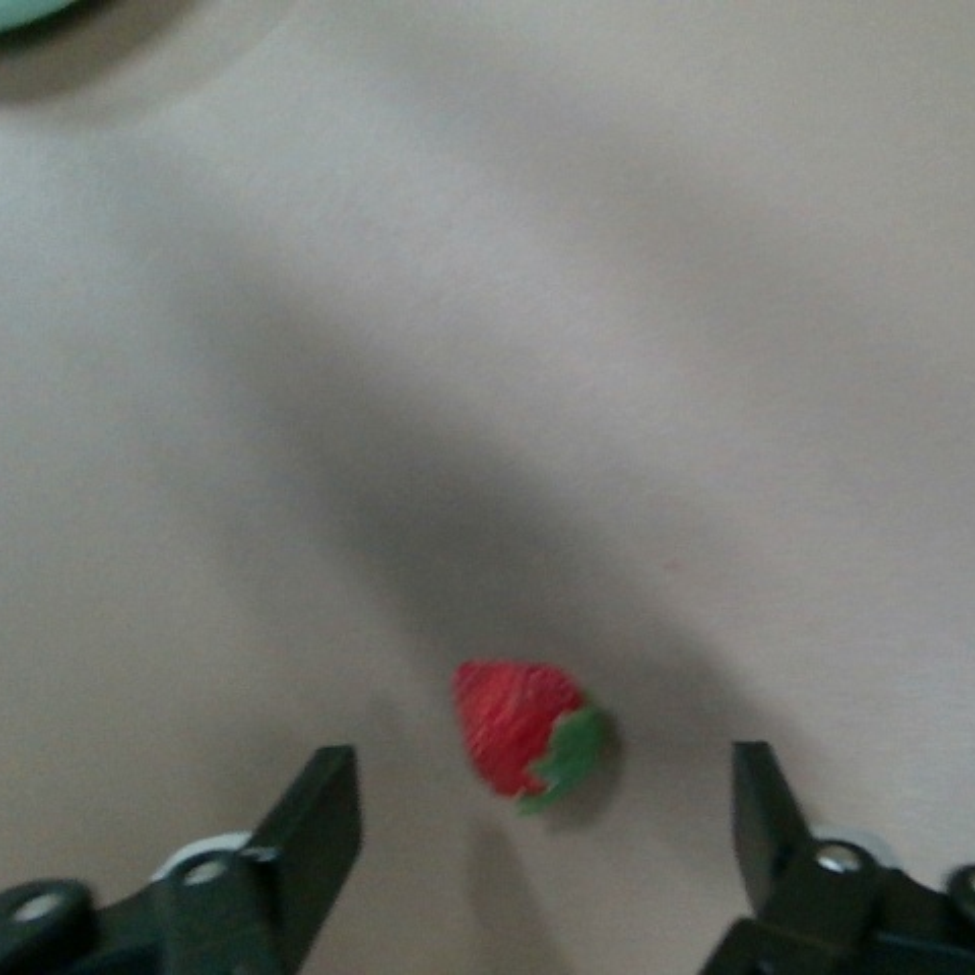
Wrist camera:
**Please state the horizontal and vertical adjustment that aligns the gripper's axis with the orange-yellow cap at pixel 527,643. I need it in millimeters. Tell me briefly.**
There isn't an orange-yellow cap in this view.

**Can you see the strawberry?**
Yes

